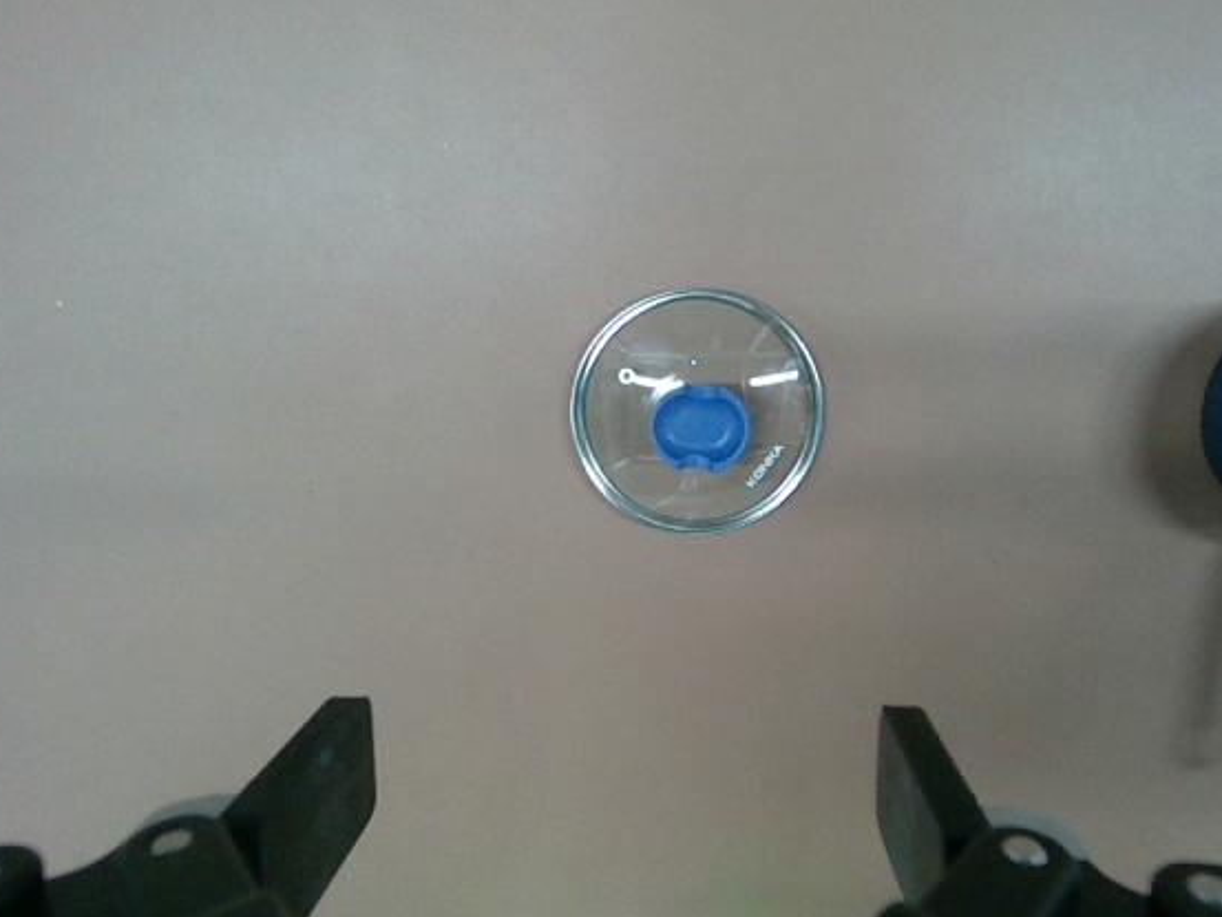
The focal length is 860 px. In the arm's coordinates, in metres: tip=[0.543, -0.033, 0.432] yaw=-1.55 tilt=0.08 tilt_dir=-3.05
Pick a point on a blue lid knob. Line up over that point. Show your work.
Blue lid knob: at (701, 427)
Going straight down, the gripper lands at: (660, 432)
Offset right in the image: about 0.025 m
Offset up in the image: about 0.003 m
Image right, in the arm's axes = (cos(yaw), sin(yaw)) = (cos(-1.55), sin(-1.55)) = (0.021, -1.000)
Image up, in the arm's axes = (-sin(yaw), cos(yaw)) = (1.000, 0.021)
Move = offset right * image right + offset up * image up = 0.025 * (0.021, -1.000) + 0.003 * (1.000, 0.021) = (0.004, -0.025) m
New position = tip + move = (0.543, -0.033) + (0.004, -0.025) = (0.547, -0.058) m
Distance to move = sqrt(0.004^2 + (-0.025)^2) = 0.025 m
Lined up before moving (within 0.02 m)? 0.025 >= 0.02, so no
